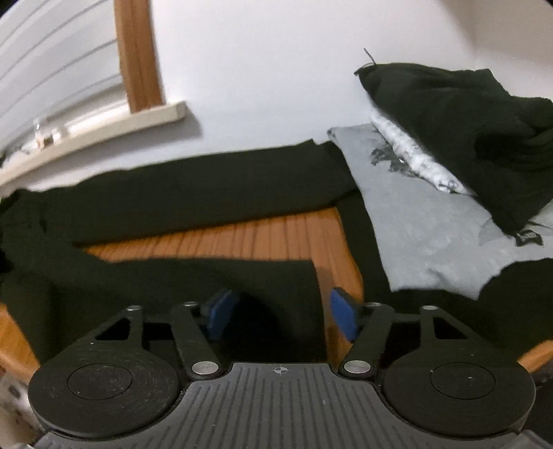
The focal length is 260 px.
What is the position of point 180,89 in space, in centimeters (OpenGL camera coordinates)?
(-17.6, 24.3, -36.9)

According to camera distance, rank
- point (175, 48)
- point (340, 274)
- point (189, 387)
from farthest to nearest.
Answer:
point (175, 48)
point (340, 274)
point (189, 387)

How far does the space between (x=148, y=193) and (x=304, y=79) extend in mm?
300

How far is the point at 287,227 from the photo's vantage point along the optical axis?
0.848 ft

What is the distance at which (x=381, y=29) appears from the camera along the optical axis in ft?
1.02

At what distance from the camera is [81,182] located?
0.39 m

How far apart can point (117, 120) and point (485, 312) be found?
556 millimetres

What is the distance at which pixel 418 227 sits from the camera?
0.18 metres

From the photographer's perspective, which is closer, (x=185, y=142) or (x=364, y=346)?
(x=364, y=346)

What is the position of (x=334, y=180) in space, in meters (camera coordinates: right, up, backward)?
(0.059, 0.059, -0.294)

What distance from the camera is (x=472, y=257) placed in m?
0.14

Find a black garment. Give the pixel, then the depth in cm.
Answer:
(466,121), 15.9 cm

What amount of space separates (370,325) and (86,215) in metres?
0.37

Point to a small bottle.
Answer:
(43, 133)

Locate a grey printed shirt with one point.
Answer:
(414,225)

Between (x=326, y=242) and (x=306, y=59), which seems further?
(x=306, y=59)

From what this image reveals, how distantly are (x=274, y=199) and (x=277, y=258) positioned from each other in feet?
0.28

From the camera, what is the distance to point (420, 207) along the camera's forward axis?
196mm

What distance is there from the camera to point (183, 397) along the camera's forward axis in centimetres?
4.5

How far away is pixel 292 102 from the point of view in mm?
395
